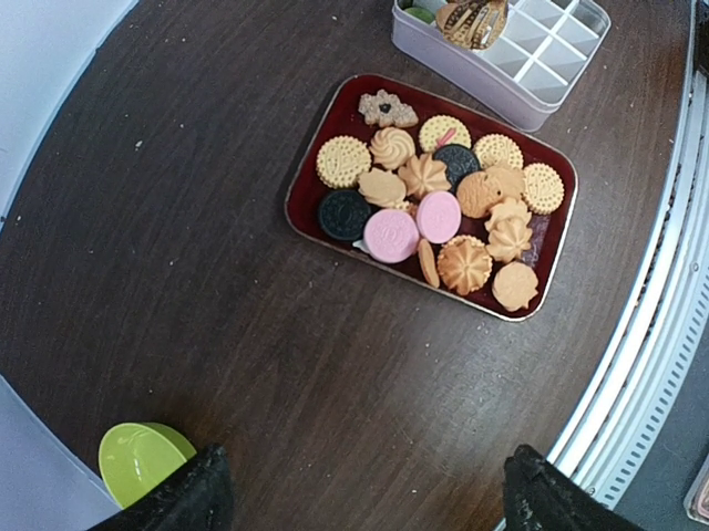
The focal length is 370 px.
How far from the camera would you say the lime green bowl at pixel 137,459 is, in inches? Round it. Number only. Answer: 12
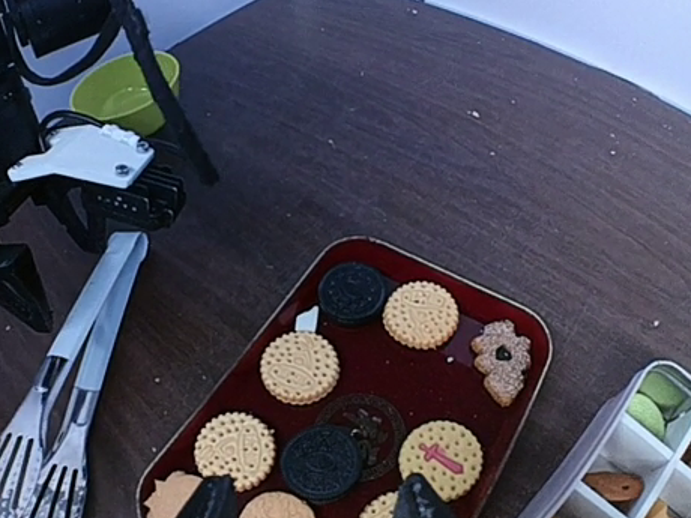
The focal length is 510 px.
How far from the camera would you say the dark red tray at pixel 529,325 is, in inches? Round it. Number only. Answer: 12
